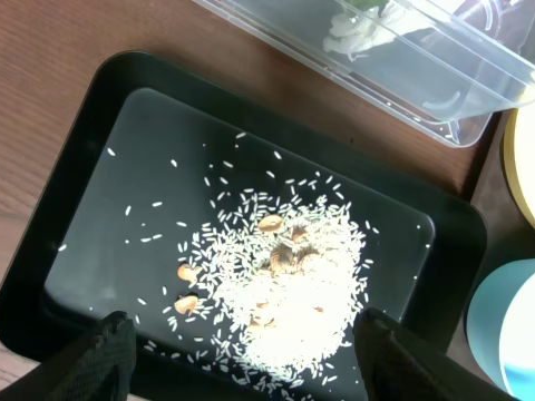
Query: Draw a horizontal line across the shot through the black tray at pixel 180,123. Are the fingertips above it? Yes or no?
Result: No.
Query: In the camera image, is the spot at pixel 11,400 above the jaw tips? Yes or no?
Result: No.
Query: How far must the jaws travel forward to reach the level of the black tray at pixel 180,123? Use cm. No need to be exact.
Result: 17 cm.
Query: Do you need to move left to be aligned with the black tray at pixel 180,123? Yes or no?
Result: Yes.
